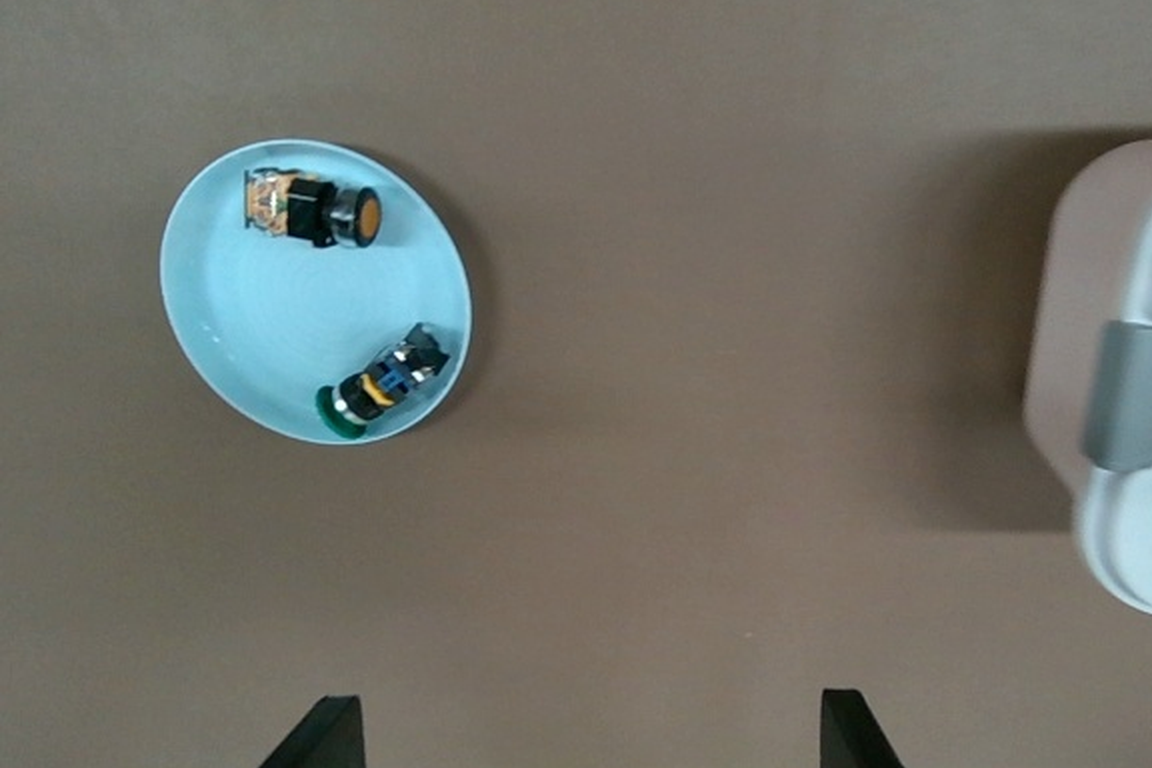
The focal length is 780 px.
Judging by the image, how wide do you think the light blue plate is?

about 0.186 meters

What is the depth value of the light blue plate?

about 0.483 meters

